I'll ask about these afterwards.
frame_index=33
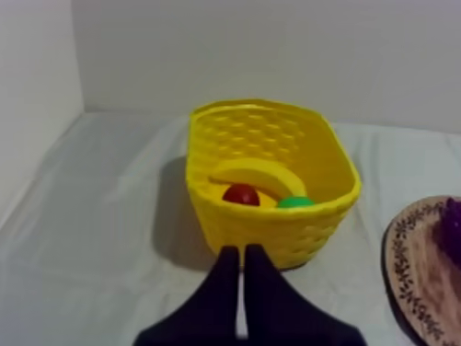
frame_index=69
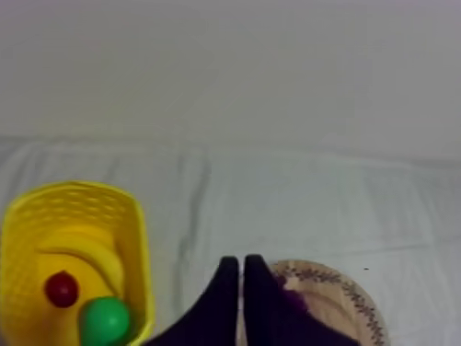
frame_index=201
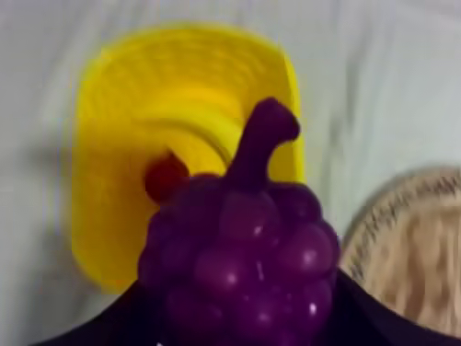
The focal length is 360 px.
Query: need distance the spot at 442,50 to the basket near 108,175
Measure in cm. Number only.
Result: 45.2
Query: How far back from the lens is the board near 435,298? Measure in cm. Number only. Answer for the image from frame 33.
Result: 35.6
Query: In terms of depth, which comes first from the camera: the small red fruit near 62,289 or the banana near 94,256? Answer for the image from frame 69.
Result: small red fruit
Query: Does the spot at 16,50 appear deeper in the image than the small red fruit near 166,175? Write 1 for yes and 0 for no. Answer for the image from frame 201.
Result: 1
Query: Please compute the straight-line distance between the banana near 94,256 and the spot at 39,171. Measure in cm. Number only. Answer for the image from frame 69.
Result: 20.8
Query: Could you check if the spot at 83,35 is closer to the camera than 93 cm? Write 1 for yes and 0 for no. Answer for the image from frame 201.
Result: 1
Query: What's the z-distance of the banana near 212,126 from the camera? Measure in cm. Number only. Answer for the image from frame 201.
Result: 38.4
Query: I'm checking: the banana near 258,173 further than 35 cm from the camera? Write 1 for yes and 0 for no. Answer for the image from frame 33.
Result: 1
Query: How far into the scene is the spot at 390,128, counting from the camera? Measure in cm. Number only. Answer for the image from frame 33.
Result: 69.0
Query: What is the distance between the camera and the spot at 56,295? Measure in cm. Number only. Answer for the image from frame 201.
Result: 37.7
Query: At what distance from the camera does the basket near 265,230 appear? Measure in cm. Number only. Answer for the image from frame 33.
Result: 34.7
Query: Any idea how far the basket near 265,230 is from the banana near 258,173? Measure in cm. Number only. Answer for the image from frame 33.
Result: 17.7
